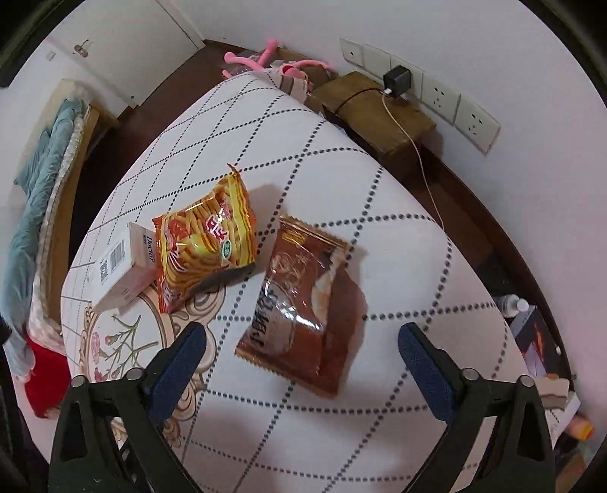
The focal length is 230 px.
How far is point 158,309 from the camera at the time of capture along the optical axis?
17.3cm

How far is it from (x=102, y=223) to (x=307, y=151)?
1.039 ft

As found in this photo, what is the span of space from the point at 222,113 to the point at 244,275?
0.606 feet

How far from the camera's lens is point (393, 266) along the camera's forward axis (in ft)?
0.414

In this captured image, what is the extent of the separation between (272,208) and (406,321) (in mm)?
112

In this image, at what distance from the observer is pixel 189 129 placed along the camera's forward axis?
223 millimetres

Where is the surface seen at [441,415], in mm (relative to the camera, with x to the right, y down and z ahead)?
(52, 58, 60)

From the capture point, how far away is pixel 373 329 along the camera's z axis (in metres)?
0.122

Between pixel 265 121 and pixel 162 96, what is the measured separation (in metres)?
1.911

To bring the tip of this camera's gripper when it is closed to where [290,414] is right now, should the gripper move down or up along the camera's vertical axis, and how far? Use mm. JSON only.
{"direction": "down", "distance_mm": 61}

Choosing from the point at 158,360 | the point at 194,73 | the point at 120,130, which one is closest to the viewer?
the point at 158,360

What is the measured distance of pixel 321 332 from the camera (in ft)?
0.358

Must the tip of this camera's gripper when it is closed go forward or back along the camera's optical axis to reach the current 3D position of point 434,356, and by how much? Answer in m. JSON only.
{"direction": "back", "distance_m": 0.053}

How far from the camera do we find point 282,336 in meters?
0.114

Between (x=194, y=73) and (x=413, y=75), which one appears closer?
(x=413, y=75)

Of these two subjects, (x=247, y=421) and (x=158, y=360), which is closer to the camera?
(x=158, y=360)

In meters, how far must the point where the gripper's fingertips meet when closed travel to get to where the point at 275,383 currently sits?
0.045

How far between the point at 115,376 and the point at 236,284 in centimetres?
21.1

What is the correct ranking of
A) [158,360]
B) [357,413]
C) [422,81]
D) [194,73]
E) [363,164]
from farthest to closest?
[194,73], [422,81], [363,164], [357,413], [158,360]

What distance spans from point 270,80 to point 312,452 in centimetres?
41.3

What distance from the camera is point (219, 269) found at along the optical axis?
14.0 cm

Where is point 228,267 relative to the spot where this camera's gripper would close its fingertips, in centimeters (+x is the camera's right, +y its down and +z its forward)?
(-4.6, -3.1, 1.0)

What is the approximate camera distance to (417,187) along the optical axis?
1.863 ft

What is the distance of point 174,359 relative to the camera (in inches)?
2.95

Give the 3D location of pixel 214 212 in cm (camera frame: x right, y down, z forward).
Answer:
(-5.6, -3.0, 14.4)

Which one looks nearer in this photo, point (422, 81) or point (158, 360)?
point (158, 360)

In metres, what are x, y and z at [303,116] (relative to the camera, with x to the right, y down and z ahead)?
(0.002, -0.120, 0.173)
